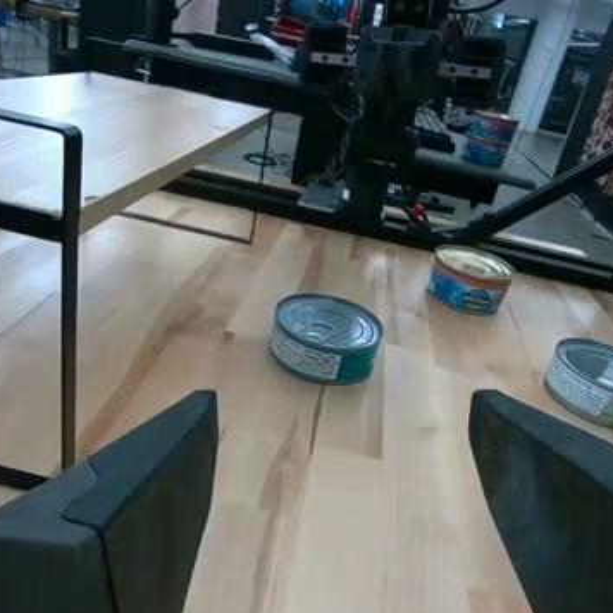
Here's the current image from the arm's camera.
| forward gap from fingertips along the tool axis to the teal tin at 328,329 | 30 cm |
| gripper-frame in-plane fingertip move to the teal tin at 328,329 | 1 cm right, 10 cm down |
